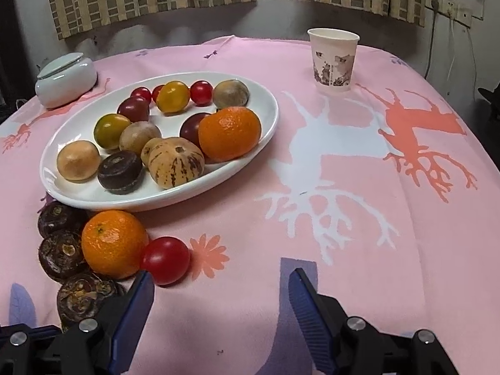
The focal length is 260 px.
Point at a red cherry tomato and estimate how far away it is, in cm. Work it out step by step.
Pixel: (167, 256)
Edge pixels: (149, 242), (182, 277)
Span in the image = sqrt((182 - 149)^2 + (277 - 242)^2) = 48 px
True span: about 2.9 cm
Distance from the camera = focal length * true span / span in the image = 260 * 2.9 / 48 = 15.7 cm
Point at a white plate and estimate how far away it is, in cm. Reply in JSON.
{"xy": [266, 108], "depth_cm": 24.8}
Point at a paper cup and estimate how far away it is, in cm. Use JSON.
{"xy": [334, 47], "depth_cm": 25.6}
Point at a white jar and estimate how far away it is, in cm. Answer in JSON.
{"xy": [69, 75], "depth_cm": 37.9}
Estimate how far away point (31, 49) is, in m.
0.96
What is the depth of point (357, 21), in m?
0.68
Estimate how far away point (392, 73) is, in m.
0.35
